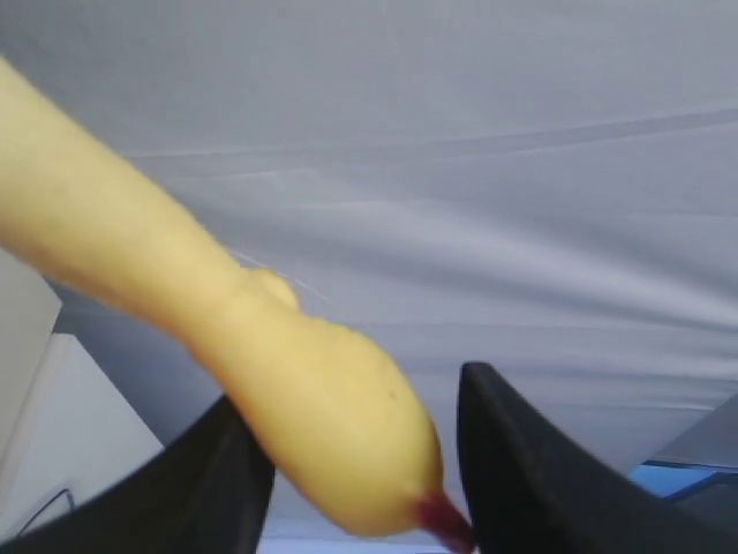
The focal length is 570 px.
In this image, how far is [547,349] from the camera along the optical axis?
85.7 cm

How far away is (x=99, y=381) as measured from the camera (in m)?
0.733

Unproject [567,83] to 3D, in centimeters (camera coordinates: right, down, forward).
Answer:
(16.6, -14.2, 47.5)

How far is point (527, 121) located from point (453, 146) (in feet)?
0.227

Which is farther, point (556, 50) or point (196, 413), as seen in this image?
point (196, 413)

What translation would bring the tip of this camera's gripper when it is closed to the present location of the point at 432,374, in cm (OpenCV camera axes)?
(10.9, 16.6, 82.3)

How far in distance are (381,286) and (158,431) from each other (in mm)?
727

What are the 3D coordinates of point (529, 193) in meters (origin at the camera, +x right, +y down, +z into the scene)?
(0.167, -0.064, 0.586)

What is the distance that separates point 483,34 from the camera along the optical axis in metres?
0.442

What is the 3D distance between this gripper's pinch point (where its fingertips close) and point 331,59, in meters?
0.397

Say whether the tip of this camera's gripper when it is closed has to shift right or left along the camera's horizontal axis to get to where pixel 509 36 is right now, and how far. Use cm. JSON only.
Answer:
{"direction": "right", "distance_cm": 11.0}

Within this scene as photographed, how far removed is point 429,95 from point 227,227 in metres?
0.286

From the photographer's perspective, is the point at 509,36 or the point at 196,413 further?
the point at 196,413

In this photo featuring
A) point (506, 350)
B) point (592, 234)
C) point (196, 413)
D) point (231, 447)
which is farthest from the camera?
point (196, 413)

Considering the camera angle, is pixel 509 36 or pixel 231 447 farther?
pixel 509 36

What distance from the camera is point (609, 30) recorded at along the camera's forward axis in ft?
1.424

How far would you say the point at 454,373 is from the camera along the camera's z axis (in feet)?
3.074

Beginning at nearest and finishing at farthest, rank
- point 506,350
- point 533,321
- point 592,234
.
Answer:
point 592,234
point 533,321
point 506,350

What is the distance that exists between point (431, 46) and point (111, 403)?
0.622 metres

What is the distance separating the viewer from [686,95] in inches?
18.82

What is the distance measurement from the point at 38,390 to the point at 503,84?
559 millimetres

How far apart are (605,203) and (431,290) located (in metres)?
0.241

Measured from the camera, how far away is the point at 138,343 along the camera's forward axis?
899 millimetres

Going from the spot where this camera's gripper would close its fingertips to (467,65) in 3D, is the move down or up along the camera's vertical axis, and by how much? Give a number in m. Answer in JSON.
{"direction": "up", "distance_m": 0.187}

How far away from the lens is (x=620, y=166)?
0.550 m

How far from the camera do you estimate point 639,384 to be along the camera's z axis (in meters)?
0.931

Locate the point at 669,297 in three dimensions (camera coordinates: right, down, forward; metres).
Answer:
(0.383, 0.053, 0.728)
